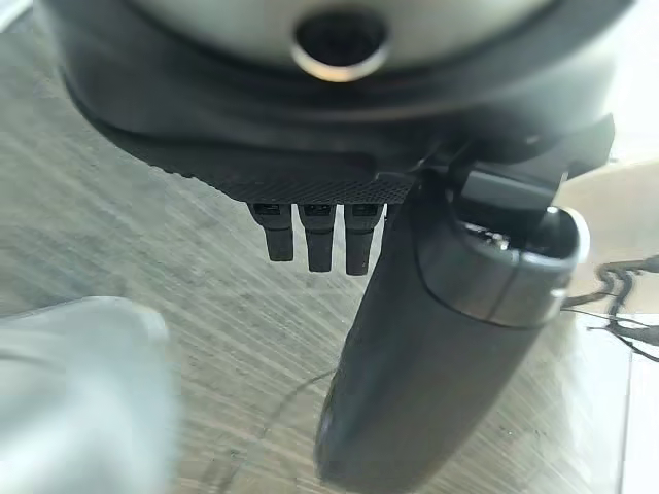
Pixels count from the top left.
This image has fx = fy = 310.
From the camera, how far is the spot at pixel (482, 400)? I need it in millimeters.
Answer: 78
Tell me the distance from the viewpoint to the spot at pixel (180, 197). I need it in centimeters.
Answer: 63.3
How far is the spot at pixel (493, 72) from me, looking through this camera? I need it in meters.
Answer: 0.045
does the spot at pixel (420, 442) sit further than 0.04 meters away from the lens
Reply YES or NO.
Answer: YES.
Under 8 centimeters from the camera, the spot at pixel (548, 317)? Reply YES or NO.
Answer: YES.
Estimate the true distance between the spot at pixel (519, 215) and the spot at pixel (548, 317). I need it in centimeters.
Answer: 2.3
